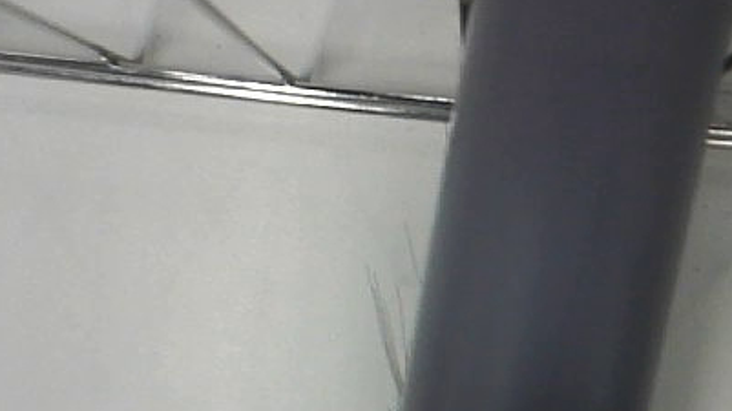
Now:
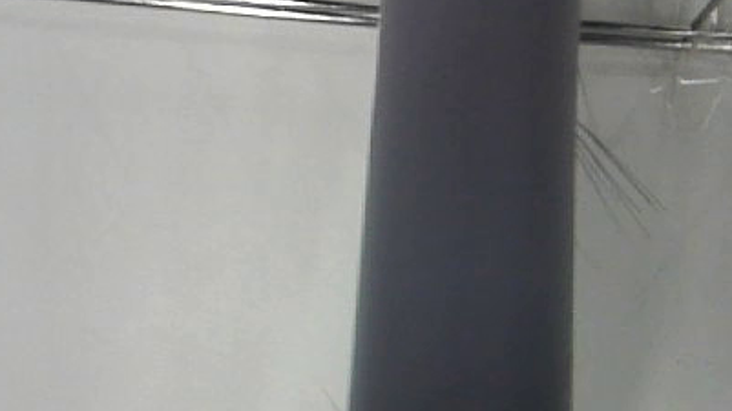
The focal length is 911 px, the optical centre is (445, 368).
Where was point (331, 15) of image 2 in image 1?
[357, 103]
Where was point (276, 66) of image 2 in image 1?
[284, 164]
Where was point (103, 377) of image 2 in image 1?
out of view
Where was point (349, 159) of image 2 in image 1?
[375, 283]
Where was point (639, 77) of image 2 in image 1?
out of view
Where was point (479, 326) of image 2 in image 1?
moved
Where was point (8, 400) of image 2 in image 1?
out of view
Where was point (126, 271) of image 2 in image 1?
[95, 410]
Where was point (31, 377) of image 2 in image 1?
out of view
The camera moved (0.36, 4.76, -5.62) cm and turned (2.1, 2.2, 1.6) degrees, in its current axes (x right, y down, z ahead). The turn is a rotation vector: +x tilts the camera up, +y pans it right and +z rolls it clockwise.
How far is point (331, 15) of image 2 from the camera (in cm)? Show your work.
In image 1: (357, 103)
Lens distortion: small
Without the rotation = (357, 103) rotated by (-2.1, -2.2, -1.6) degrees = (316, 141)
Disparity in y = 141 − 15 = 126 px
Pixels from centre = 141 − 368 = -227 px
Depth = (focal length × move down − pixels from centre × move ahead) / disparity = (911 × 4.76 − (-227) × (-5.62)) / 126 = (4336.36 − 1275.74) / 126 = 3060.62 / 126 = 24.3 cm
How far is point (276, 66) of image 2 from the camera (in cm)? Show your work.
In image 1: (284, 164)
Lens distortion: small
Without the rotation = (284, 164) rotated by (-2.1, -2.2, -1.6) degrees = (244, 202)
Disparity in y = 202 − 66 = 136 px
Pixels from centre = 202 − 368 = -166 px
Depth = (focal length × move down − pixels from centre × move ahead) / disparity = (911 × 4.76 − (-166) × (-5.62)) / 136 = (4336.36 − 932.92) / 136 = 3403.44 / 136 = 25.0 cm
